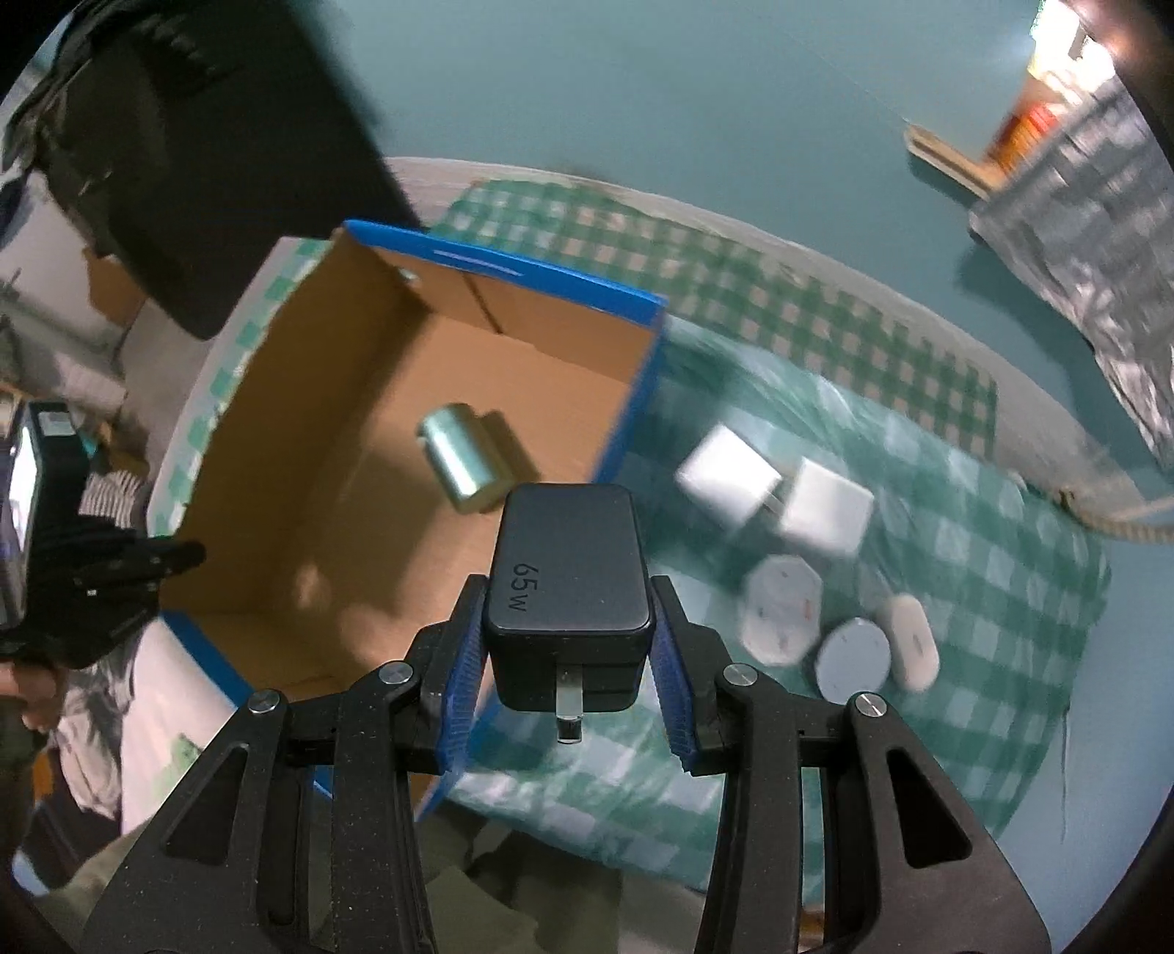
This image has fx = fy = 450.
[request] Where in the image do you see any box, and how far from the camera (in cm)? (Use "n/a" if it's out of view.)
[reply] x=294, y=454, 29.4 cm
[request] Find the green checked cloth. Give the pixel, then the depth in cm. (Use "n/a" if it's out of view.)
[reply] x=918, y=558, 25.2 cm
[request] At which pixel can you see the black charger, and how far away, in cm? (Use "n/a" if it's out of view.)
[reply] x=567, y=573, 10.3 cm
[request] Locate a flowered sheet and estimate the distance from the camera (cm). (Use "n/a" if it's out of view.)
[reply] n/a
